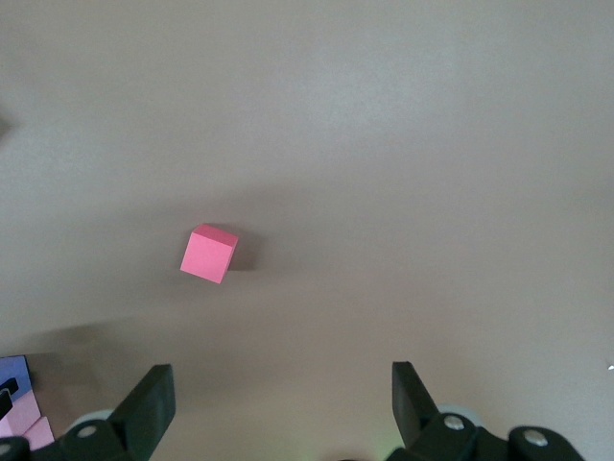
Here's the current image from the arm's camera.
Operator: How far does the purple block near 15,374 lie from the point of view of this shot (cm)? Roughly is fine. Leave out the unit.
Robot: 58
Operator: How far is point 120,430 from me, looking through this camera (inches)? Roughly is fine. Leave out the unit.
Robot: 4
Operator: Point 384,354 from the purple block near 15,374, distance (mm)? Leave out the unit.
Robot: 593
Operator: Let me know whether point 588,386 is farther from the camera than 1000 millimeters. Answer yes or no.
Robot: no
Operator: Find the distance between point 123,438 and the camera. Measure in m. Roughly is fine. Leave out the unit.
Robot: 0.11
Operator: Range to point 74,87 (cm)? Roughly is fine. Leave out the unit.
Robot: 52
